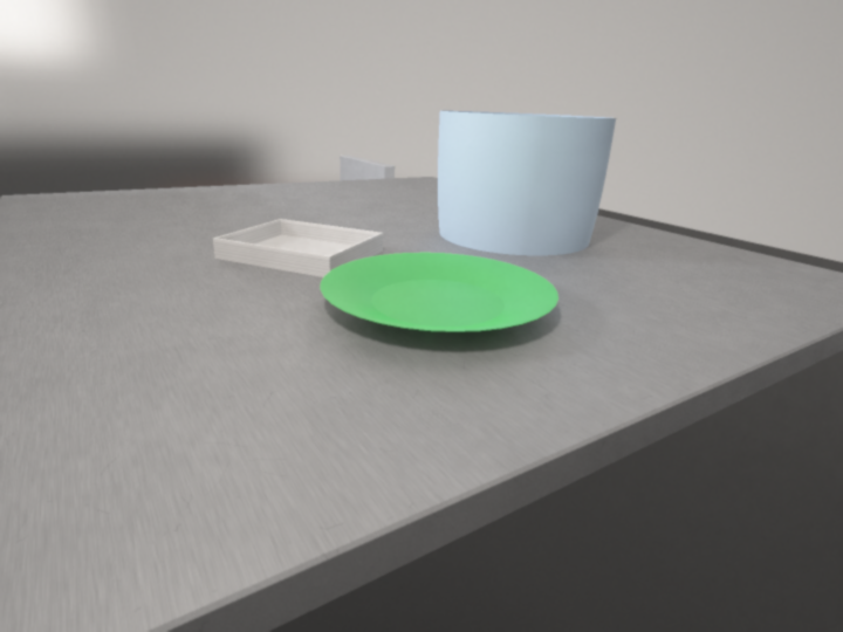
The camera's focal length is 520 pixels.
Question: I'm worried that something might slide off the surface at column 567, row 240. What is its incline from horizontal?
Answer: 83°

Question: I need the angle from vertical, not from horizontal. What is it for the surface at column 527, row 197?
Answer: 3°

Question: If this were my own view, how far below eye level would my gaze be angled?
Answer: 22°

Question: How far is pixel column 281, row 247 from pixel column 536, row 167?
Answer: 34.6 centimetres

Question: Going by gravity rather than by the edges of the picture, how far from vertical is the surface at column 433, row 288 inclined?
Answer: 90°

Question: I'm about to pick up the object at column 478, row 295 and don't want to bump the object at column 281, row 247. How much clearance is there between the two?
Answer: 2.3 centimetres

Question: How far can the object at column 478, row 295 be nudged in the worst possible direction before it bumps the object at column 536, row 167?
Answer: 10.5 centimetres

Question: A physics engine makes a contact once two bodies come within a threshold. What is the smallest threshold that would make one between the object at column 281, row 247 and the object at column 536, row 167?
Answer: 11.2 centimetres

